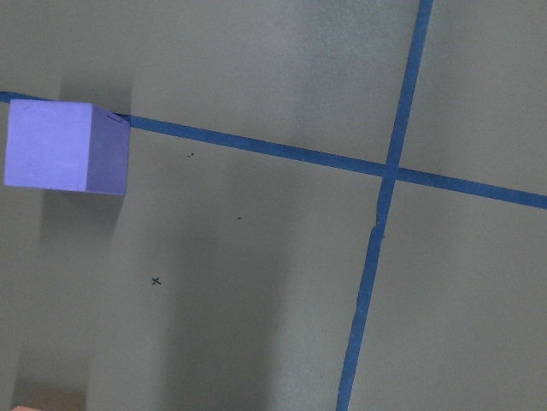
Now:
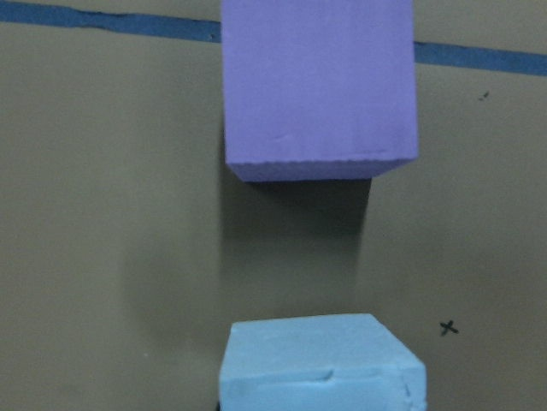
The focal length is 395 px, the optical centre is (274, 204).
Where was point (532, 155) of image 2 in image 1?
[213, 190]
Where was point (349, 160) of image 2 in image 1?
[57, 188]
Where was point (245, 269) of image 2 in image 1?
[52, 237]
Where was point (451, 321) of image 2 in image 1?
[158, 278]
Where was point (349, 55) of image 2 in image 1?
[61, 140]
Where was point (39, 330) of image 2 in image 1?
out of view
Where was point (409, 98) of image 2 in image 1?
[85, 162]
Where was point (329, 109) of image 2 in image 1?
[49, 164]
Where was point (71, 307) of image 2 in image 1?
out of view
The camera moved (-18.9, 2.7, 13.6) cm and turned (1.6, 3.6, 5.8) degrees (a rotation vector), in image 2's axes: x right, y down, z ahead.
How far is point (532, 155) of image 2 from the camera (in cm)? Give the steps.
In image 1: (213, 190)
Lens distortion: small
With the camera's turn undone = (213, 190) rotated by (-1.6, -3.6, -5.8) degrees = (187, 208)
Parallax in x = 187 - 532 = -345 px
Pixels from centre = 187 - 274 = -87 px
Depth = (focal length * move right - pixels from centre * move ahead) / parallax = (395 * (-18.9) - (-87) * 13.6) / (-345) = (-7465.5 - (-1183.2)) / (-345) = -6282.3 / (-345) = 18.2 cm
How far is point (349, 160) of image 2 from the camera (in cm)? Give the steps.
In image 1: (57, 188)
Lens distortion: small
With the camera's turn undone = (57, 188) rotated by (-1.6, -3.6, -5.8) degrees = (24, 223)
Parallax in x = 24 - 349 = -325 px
Pixels from centre = 24 - 274 = -250 px
Depth = (focal length * move right - pixels from centre * move ahead) / parallax = (395 * (-18.9) - (-250) * 13.6) / (-325) = (-7465.5 - (-3400)) / (-325) = -4065.5 / (-325) = 12.5 cm
